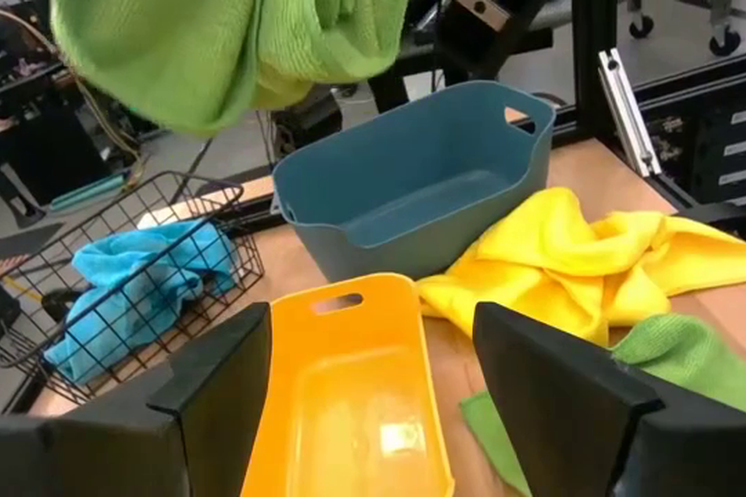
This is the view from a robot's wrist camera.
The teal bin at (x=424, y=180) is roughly 24.6 cm across.
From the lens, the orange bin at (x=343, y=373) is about 40.9 cm away.
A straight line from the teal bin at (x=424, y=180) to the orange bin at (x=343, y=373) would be 28.7 cm long.
